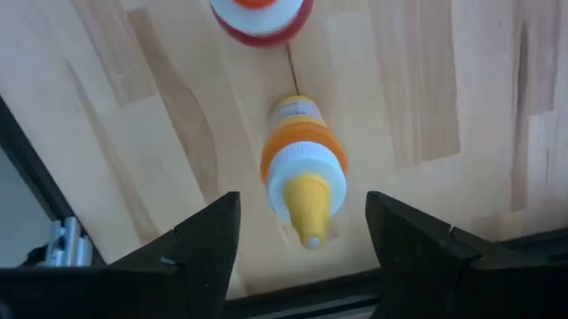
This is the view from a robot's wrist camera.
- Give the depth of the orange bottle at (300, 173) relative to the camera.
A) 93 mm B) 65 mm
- A) 93 mm
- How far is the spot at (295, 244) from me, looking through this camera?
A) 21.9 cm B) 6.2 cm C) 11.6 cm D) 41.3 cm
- A) 21.9 cm
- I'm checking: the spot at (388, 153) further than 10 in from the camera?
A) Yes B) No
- B) No
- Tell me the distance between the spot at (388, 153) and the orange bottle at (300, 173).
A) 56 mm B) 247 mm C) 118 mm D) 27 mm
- C) 118 mm
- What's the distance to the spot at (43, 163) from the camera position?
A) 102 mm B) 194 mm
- B) 194 mm
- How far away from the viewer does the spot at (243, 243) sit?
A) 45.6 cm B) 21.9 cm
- B) 21.9 cm
